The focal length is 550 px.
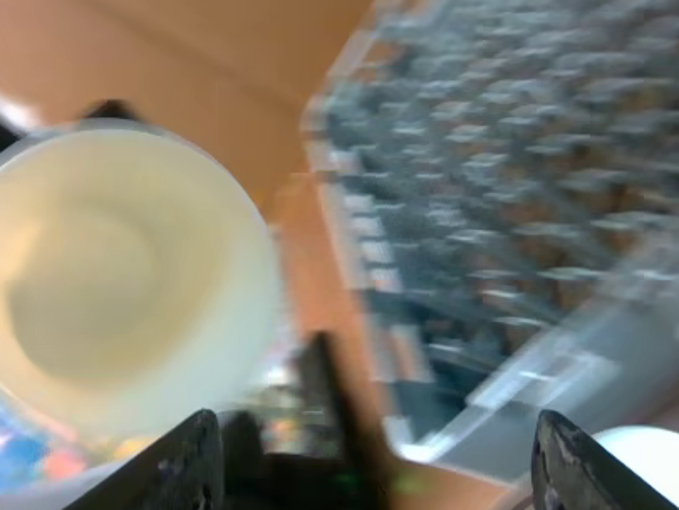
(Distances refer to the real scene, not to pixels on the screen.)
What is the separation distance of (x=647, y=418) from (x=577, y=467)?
0.959 feet

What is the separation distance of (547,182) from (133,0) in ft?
2.127

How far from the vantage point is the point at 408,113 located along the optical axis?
64.2 cm

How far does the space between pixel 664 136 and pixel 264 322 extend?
32.5 centimetres

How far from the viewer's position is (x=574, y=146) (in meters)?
0.425

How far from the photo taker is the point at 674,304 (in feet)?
0.900

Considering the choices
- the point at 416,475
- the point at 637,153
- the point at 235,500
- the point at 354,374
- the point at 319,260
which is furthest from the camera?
the point at 319,260

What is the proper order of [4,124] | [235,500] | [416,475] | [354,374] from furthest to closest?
[354,374] > [416,475] > [235,500] > [4,124]

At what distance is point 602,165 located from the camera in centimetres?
39.5

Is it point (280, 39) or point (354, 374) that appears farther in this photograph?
point (280, 39)

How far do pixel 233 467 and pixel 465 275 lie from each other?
24.7 cm

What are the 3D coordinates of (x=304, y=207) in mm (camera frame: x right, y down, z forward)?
(-53, -74, 854)

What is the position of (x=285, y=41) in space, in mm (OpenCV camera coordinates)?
(-80, -323, 829)

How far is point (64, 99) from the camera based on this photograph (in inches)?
33.42

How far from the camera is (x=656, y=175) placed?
352 mm

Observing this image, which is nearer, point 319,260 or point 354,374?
point 354,374

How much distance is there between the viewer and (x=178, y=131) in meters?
0.895

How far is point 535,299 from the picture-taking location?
1.336ft

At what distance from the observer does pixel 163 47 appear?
82.0 centimetres

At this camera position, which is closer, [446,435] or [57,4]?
[446,435]

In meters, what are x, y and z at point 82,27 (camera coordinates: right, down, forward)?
(-0.365, -0.325, 0.796)

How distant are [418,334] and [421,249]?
10.9 centimetres

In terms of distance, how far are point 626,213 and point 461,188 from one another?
17.8 cm
